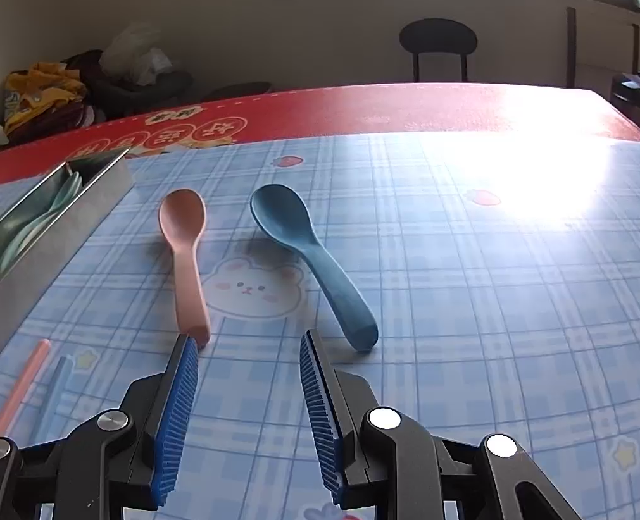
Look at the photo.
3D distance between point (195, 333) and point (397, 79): 121.2 centimeters
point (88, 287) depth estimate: 24.1 centimeters
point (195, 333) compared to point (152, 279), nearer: point (195, 333)
